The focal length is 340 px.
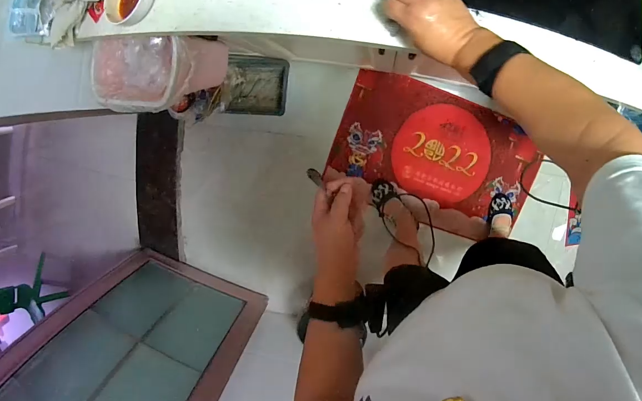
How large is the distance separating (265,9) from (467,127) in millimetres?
929

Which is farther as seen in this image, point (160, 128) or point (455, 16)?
point (160, 128)

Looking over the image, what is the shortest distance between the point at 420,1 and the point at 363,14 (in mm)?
107

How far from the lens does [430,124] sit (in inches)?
45.81

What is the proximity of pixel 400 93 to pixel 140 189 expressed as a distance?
1.249 meters

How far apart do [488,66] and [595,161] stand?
0.509 ft

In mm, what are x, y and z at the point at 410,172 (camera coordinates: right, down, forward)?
(325, -103, 1213)

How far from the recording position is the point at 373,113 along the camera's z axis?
1.194m

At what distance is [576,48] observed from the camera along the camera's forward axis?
1.202ft

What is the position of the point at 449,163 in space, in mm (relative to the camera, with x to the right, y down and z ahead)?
(471, -134, 1196)

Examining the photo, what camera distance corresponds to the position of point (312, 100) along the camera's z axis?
1.170m

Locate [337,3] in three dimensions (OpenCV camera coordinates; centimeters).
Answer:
(1.1, -27.5, 42.6)

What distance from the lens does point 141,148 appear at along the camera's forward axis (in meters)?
1.423

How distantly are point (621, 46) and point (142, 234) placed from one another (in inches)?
73.17

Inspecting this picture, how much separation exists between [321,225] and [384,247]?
79.5cm

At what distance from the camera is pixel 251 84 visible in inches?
47.97

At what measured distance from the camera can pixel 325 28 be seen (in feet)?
1.431

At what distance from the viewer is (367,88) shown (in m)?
1.176

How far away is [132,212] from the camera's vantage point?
148.4 cm
